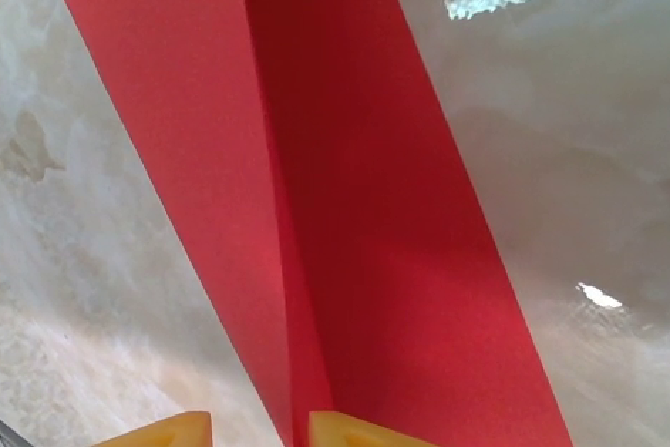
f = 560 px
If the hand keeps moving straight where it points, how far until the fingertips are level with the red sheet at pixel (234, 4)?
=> Close to 47 mm.
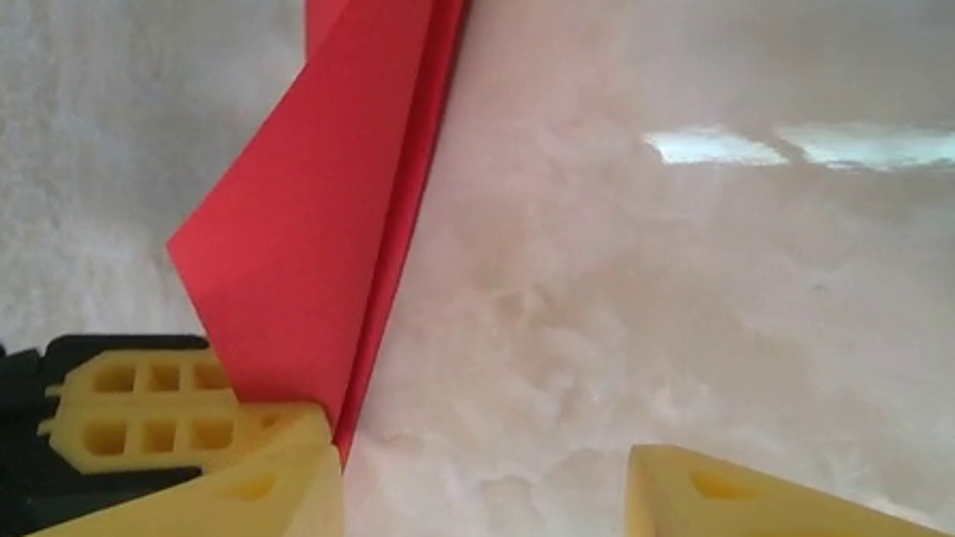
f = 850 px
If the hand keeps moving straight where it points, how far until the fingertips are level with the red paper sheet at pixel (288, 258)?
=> Close to 78 mm.
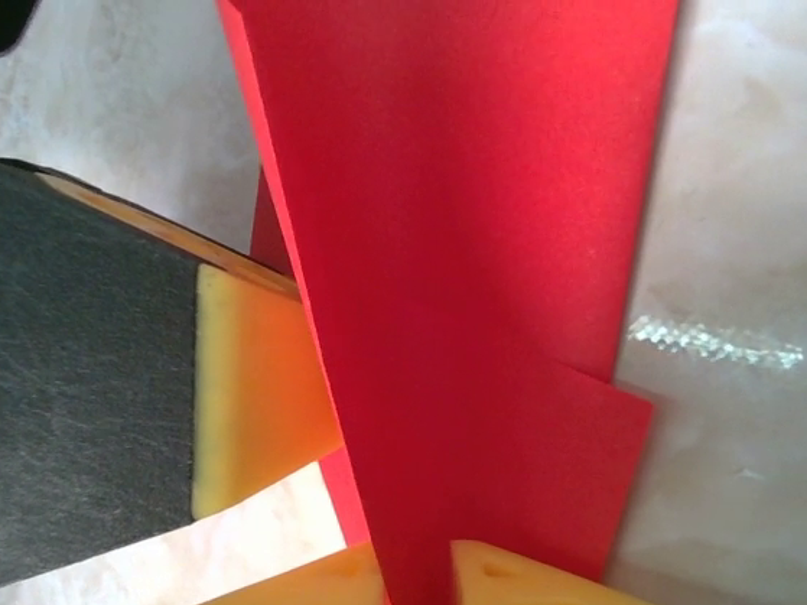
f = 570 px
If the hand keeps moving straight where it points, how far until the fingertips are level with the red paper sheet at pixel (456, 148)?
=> Close to 19 mm.
